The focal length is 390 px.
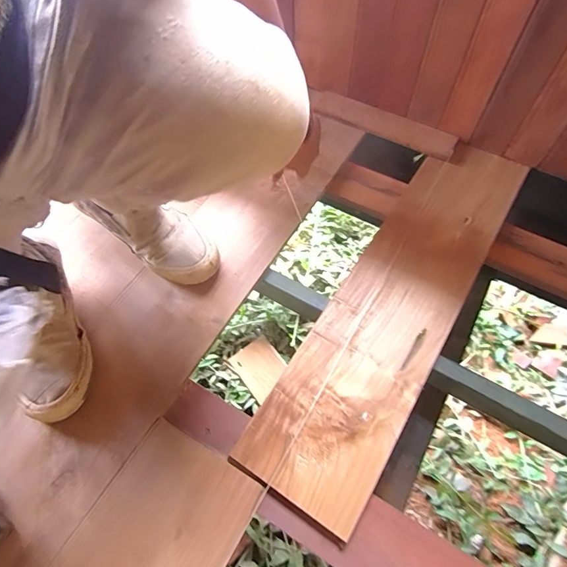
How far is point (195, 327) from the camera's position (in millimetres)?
589

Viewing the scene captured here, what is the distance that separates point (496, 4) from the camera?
0.566 metres

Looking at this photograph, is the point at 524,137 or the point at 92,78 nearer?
the point at 92,78

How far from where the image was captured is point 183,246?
614mm

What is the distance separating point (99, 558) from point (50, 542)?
2.54 inches

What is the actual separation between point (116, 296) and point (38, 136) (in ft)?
1.120

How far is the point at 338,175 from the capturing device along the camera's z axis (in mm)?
746

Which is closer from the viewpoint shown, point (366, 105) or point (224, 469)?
point (224, 469)

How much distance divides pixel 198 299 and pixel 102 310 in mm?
148

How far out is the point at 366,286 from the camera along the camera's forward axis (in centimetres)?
61.8

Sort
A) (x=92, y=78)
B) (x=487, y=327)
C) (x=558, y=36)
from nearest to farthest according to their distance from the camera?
1. (x=92, y=78)
2. (x=558, y=36)
3. (x=487, y=327)

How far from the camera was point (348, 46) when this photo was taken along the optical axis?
747mm

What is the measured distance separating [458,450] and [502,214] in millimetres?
1064

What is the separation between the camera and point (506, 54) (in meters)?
0.602

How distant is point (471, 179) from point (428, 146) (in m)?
0.108

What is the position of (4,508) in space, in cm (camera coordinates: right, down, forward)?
(-33.4, 27.0, 47.6)

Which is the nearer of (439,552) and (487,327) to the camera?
(439,552)

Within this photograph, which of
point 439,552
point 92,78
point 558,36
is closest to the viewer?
point 92,78

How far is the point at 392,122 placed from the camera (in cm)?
79.2

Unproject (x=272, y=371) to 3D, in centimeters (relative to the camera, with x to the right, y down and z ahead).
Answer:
(-4.2, 34.7, 153.7)

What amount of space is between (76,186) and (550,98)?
72.9cm

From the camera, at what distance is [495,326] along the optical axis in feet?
5.569

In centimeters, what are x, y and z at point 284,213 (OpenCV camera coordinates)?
(0.2, -12.4, 68.9)
